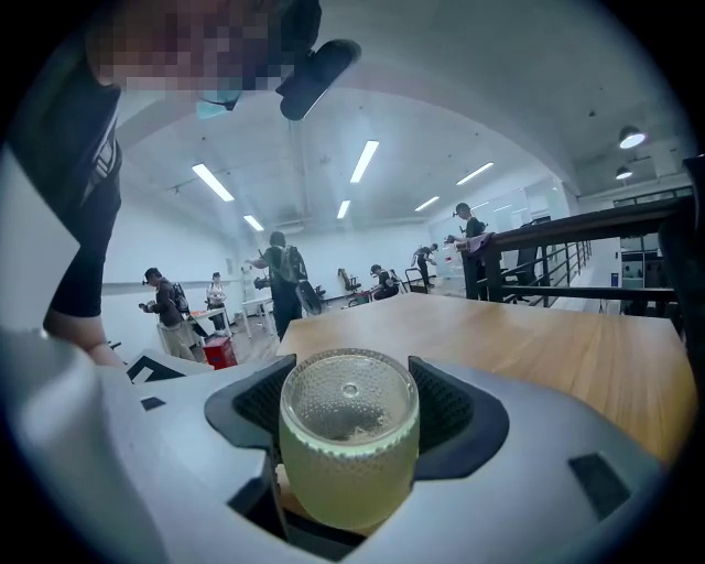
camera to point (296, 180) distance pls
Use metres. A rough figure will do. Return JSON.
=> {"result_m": 3.5}
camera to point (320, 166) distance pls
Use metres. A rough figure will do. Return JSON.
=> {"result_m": 3.3}
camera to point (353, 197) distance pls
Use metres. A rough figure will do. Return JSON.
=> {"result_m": 4.9}
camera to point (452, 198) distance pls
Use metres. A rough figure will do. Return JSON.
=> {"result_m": 5.0}
